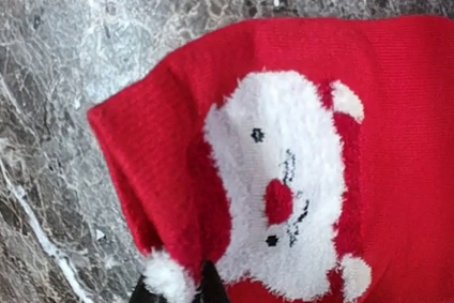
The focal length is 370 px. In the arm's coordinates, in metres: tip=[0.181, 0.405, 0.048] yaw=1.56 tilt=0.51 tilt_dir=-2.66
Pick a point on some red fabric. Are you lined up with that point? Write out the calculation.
Red fabric: at (436, 209)
Going straight down, the gripper lands at: (181, 281)
Offset right in the picture ≈ 0.065 m
Offset up in the picture ≈ 0.014 m
Picture right, in the arm's axes = (cos(yaw), sin(yaw)) = (cos(1.56), sin(1.56)) = (0.011, 1.000)
Picture up, in the arm's axes = (-sin(yaw), cos(yaw)) = (-1.000, 0.011)
Move = offset right × picture right + offset up × picture up = 0.065 × (0.011, 1.000) + 0.014 × (-1.000, 0.011) = (-0.013, 0.065) m
Target = tip + move = (0.181, 0.405) + (-0.013, 0.065) = (0.168, 0.470) m
Distance to move = √((-0.013)² + 0.065²) = 0.066 m
Lined up (within 0.02 m)? 0.066 ≥ 0.02, so no
